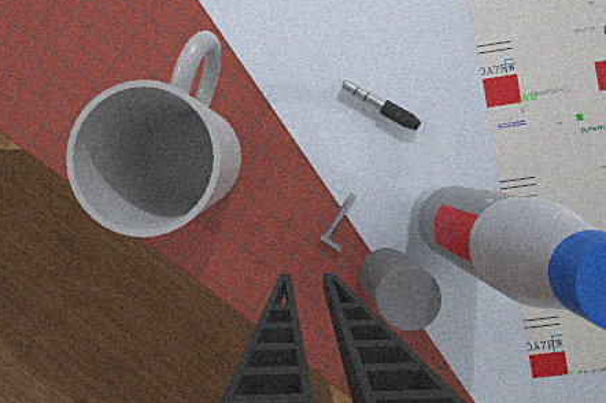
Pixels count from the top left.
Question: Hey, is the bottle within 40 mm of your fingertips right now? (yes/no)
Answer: No.

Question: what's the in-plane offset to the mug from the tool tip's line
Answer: Left: 83 mm and up: 9 mm.

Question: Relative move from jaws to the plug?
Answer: Right: 65 mm, up: 38 mm and forward: 123 mm.

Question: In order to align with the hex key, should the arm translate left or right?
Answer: Right.

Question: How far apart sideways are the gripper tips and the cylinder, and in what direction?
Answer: Right: 60 mm.

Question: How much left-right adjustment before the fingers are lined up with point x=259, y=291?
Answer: Left: 14 mm.

